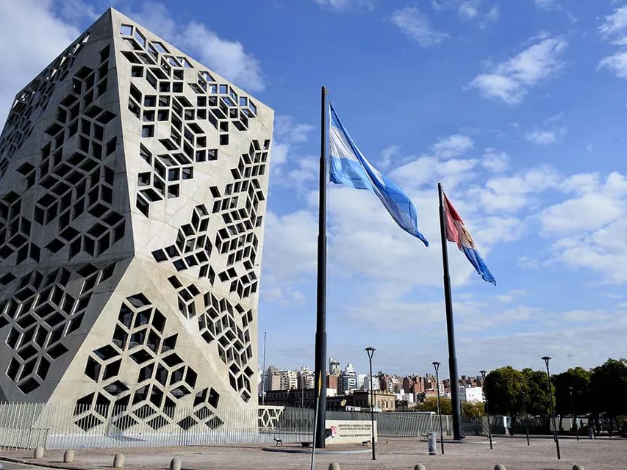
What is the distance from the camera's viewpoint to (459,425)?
34.0 metres

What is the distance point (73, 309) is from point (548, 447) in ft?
96.4

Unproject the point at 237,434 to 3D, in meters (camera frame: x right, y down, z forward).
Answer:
(-4.74, 12.37, 34.00)

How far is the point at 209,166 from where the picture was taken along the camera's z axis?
3972 cm

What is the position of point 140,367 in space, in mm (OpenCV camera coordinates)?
(-10132, 7785, 32257)

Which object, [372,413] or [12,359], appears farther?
[12,359]

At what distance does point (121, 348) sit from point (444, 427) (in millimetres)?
32779

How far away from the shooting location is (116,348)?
31.6 meters

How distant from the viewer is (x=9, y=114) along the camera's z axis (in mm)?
46331

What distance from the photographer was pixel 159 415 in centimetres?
3259

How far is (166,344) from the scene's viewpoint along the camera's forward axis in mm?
34653

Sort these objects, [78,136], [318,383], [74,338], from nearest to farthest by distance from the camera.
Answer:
[318,383] < [74,338] < [78,136]

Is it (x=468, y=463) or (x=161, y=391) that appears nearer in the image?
(x=468, y=463)

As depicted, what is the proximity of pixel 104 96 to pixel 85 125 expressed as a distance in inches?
100.0

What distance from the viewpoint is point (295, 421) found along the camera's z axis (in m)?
43.7

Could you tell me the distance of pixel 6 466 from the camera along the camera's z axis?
58.8 feet

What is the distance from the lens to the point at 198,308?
120 ft

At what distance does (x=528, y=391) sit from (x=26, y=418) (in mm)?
60748

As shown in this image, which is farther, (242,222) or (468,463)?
(242,222)

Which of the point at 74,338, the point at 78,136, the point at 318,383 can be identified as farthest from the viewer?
the point at 78,136

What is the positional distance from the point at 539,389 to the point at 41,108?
212 ft

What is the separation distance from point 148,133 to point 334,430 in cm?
2256

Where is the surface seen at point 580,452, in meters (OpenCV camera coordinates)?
(13.69, 11.18, 27.92)
